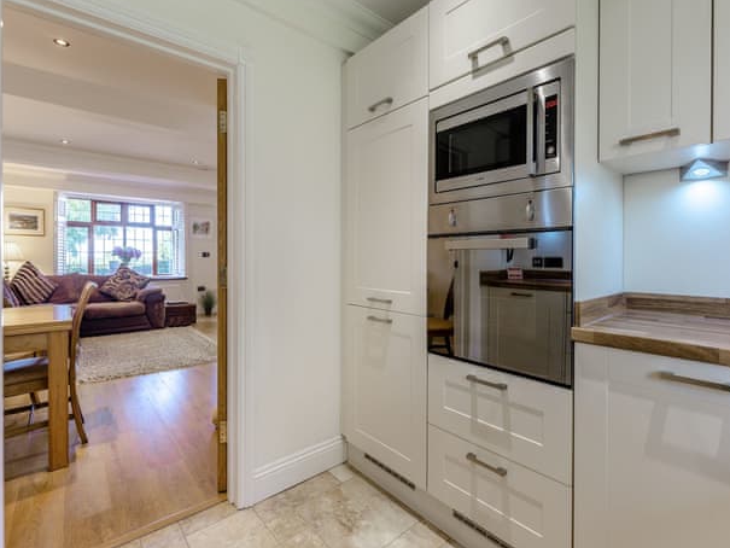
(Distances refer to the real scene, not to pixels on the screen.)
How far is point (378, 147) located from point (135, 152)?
504 cm

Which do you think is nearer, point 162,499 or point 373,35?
point 162,499

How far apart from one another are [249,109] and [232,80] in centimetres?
15

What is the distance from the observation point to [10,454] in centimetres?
219

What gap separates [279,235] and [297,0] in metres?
1.19

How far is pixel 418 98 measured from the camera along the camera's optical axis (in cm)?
164

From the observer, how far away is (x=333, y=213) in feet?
6.79

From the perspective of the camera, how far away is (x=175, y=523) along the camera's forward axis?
1611mm

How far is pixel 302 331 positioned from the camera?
1950mm

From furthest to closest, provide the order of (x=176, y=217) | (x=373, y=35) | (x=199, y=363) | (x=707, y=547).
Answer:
(x=176, y=217) > (x=199, y=363) > (x=373, y=35) > (x=707, y=547)

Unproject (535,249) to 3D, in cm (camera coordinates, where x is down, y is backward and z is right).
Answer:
(-8, -124, 58)

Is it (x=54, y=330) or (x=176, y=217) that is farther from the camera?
(x=176, y=217)

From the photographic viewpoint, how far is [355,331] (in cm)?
201

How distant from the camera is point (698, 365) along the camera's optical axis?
952 millimetres

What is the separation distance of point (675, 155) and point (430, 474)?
5.09 ft

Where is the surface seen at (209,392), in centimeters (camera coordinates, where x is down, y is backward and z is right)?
(107, -321, -140)

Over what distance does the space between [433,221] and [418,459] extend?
3.55ft

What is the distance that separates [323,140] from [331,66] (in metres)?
0.42

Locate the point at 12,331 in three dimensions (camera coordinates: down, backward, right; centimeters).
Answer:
(32, -196, -194)

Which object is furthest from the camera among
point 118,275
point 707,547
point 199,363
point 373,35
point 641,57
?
point 118,275

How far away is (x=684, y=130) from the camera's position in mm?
1137

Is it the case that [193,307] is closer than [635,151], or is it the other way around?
[635,151]

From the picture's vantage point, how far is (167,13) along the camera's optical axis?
1.50 metres
